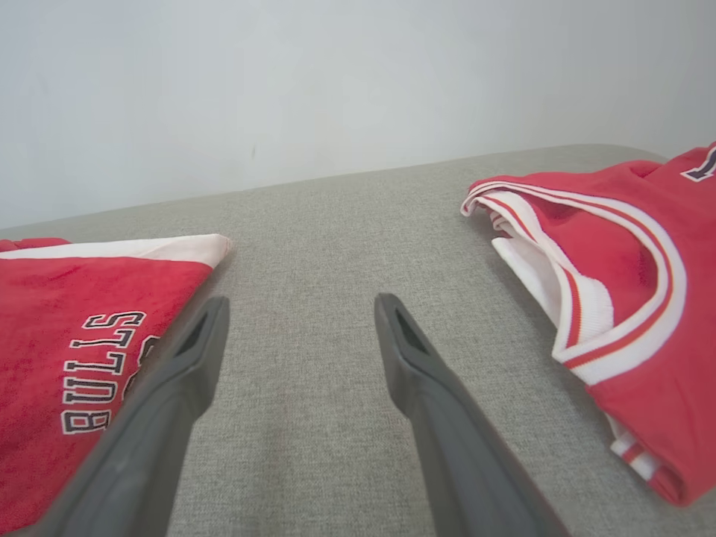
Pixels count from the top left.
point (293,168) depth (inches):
20.7
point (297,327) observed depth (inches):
7.6
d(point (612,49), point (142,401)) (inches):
24.4
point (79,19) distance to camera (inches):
15.4
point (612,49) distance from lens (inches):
18.8
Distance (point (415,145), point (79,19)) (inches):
17.9
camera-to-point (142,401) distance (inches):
2.6
